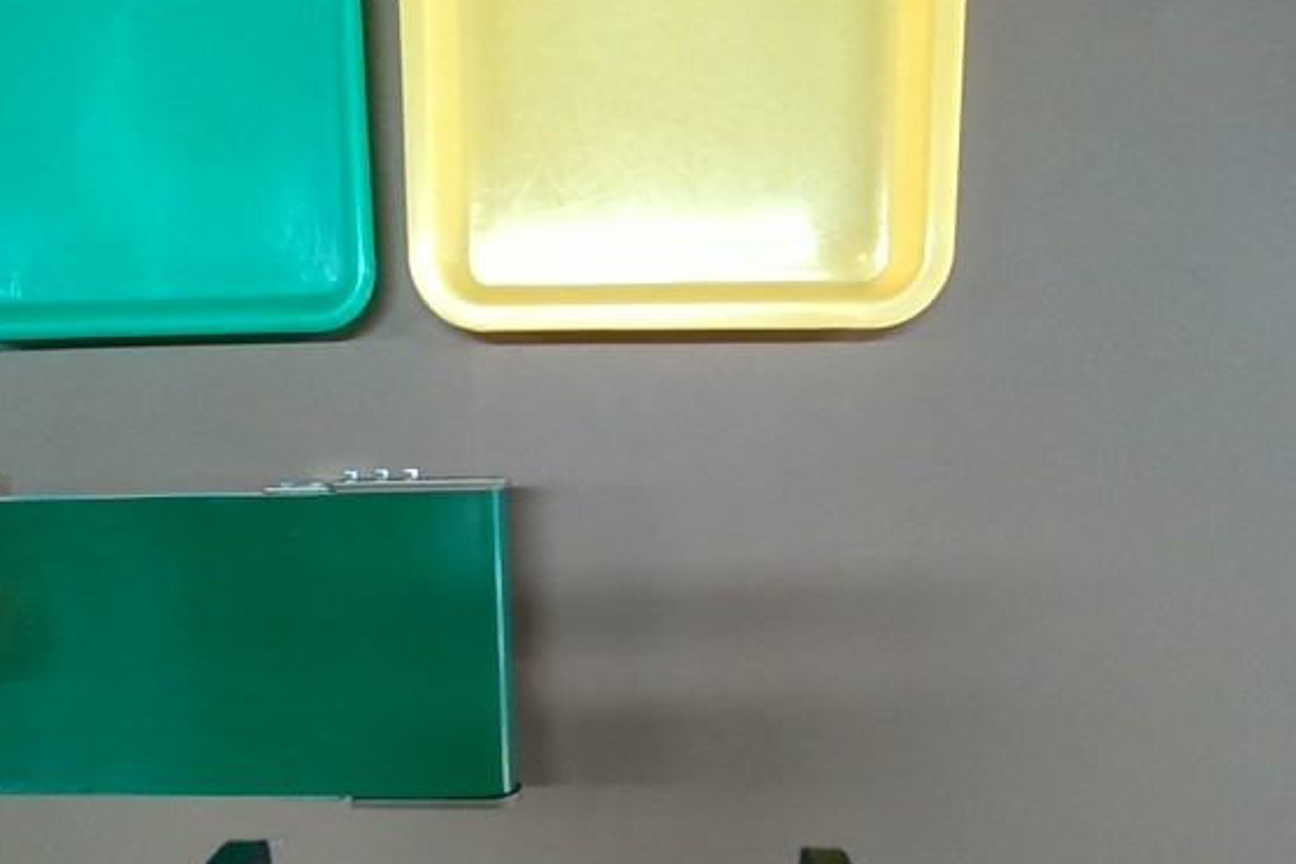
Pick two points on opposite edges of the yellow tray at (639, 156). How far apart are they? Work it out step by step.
Physical span ≈ 26.4 cm
Opposite edges: (407, 157), (955, 157)
Span in pixels = 955 − 407 = 548 px
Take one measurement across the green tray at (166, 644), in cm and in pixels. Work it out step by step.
Physical span ≈ 14.7 cm
Opposite edges: (184, 495), (184, 793)
Span in pixels = 793 − 495 = 298 px
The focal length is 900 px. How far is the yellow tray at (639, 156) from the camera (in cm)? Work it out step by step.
Depth = focal length × physical span / span in pixels = 900 × 26.4 / 548 = 43.4 cm
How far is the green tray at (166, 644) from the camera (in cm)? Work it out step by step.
Depth = focal length × physical span / span in pixels = 900 × 14.7 / 298 = 44.4 cm
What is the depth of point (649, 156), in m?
0.46
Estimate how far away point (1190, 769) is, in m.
0.49
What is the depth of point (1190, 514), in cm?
46.9
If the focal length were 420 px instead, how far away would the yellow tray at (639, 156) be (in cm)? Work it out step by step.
Depth = focal length × physical span / span in pixels = 420 × 26.4 / 548 = 20.2 cm
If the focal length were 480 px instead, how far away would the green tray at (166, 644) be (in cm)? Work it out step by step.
Depth = focal length × physical span / span in pixels = 480 × 14.7 / 298 = 23.7 cm
